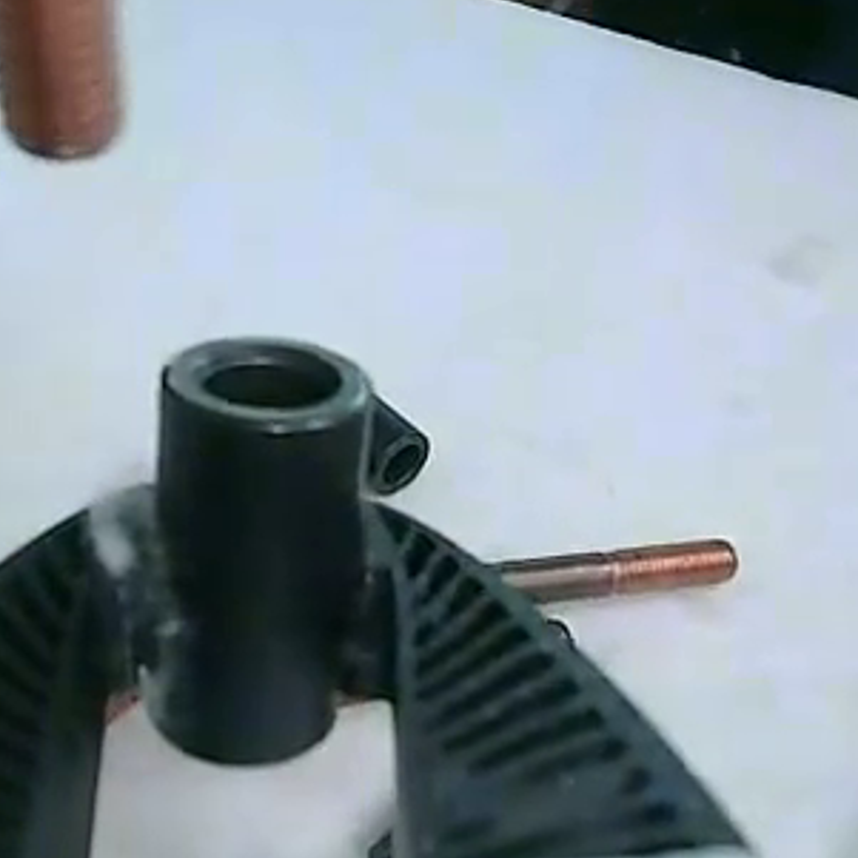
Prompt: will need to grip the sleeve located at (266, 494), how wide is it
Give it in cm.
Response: 1.9cm.

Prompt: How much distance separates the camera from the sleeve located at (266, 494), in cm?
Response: 11.0cm.

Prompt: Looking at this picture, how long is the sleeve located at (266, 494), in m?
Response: 0.040m.

